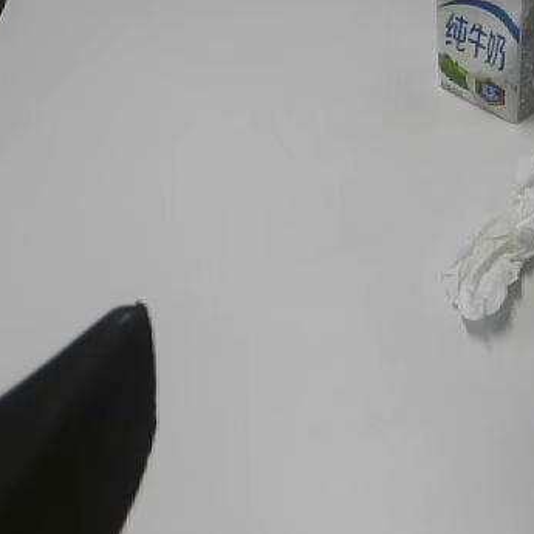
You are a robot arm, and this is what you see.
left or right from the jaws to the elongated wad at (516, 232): right
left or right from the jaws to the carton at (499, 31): right
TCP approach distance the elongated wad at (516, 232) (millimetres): 248
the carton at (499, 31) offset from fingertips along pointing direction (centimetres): 32.3
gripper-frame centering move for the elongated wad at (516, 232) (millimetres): 89 to the right, 102 down
